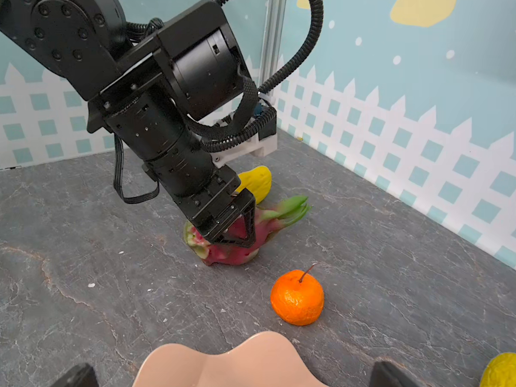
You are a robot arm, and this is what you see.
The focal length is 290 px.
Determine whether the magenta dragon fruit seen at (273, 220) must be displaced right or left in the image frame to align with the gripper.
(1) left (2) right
1
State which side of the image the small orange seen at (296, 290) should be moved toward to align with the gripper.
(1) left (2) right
1
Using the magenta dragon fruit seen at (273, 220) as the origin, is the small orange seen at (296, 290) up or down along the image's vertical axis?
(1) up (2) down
2
